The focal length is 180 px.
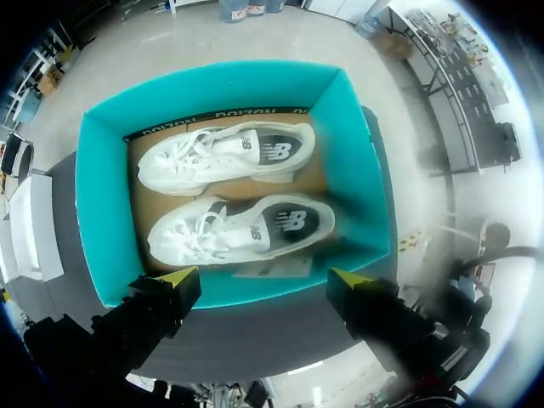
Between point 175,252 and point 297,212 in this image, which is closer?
point 175,252

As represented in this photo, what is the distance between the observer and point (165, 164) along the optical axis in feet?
0.748

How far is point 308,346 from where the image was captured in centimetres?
34.8

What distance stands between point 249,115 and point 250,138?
0.122 meters

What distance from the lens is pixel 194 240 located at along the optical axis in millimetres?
215

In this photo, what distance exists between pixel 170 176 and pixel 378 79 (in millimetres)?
2232

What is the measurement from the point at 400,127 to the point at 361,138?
184.8cm

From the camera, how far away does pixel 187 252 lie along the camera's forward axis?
0.717ft

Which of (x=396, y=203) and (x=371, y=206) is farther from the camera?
(x=396, y=203)

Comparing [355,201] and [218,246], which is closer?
[218,246]

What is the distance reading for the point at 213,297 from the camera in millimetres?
180

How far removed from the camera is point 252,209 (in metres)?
0.232

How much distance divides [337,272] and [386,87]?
225.0cm

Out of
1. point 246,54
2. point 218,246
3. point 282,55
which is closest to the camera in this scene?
point 218,246

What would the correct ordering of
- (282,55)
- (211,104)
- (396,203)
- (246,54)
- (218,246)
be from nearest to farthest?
(218,246) < (211,104) < (246,54) < (282,55) < (396,203)

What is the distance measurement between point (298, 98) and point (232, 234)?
256 mm

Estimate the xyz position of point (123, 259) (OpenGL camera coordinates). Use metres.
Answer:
(-0.236, -0.090, -0.217)

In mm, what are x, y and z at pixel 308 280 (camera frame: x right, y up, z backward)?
(49, -86, -187)

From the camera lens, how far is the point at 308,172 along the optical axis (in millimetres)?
335

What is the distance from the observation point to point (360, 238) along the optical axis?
10.29 inches

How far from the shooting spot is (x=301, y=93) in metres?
0.261

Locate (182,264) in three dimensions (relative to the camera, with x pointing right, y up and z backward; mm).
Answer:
(-120, -85, -226)

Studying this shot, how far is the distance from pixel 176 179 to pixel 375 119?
19.61 inches
